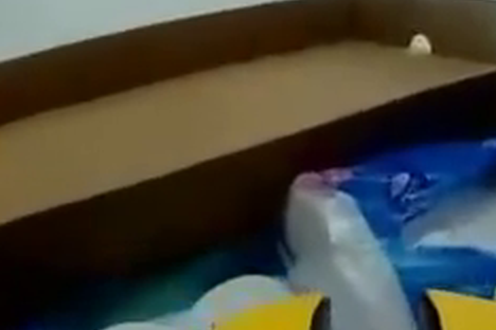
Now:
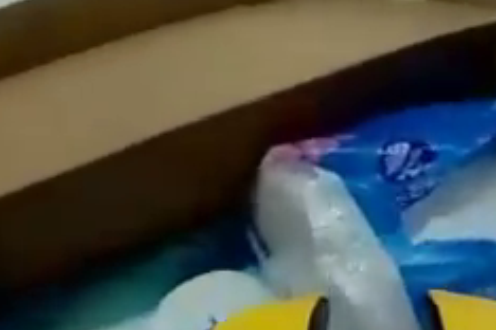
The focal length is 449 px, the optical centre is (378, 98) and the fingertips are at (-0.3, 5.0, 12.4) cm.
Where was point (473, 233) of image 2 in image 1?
[459, 243]
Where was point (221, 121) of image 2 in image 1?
[259, 152]
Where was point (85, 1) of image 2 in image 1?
[132, 46]
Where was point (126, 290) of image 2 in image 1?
[169, 287]
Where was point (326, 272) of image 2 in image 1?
[339, 275]
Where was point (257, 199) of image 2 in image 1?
[286, 216]
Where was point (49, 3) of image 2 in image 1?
[101, 46]
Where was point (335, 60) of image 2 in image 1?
[352, 104]
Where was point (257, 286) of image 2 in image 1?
[280, 287]
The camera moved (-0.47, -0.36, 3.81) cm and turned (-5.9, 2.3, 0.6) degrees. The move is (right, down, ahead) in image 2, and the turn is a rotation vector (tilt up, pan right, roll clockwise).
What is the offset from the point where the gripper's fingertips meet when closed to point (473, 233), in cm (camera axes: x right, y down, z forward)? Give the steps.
Match in image 1: (459, 243)
Lens distortion: small
With the camera's turn undone = (459, 243) rotated by (5.9, -2.3, -0.6) degrees = (440, 192)
Disparity in y = 192 - 233 = -41 px
Pixels from centre = 192 - 98 = 94 px
Depth = (focal length * move down - pixels from centre * move ahead) / disparity = (449 * (-0.36) - 94 * 3.81) / (-41) = (-161.64 - 358.14) / (-41) = -519.78 / (-41) = 12.7 cm
Right of the camera ~ 2.8 cm
Down from the camera ~ 4.0 cm
Offset = (right, down, depth) - fingertips = (2.8, 4.0, 12.7) - (-0.3, 5.0, 12.4) = (3.1, -1.0, 0.3) cm
Between the fingers? maybe
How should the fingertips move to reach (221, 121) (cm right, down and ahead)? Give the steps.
Match in image 1: (259, 152)
Lens distortion: too large to triangulate
Depth by eye ~ 13.0 cm
Right of the camera ~ -4.8 cm
Down from the camera ~ 0.7 cm
Offset = (right, down, depth) - fingertips = (-4.8, 0.7, 13.0) - (-0.3, 5.0, 12.4) = (-4.5, -4.3, 0.6) cm
Between the fingers? no
